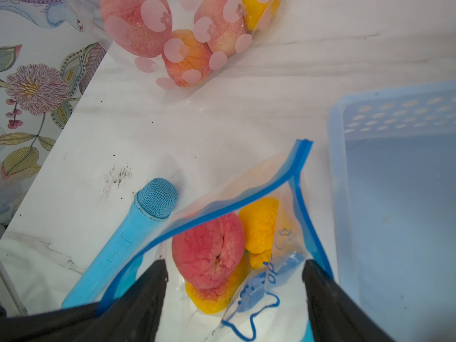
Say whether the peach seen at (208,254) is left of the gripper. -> yes
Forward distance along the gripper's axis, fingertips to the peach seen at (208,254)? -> 37mm
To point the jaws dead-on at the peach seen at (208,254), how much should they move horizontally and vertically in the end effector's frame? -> 20mm left, 32mm down
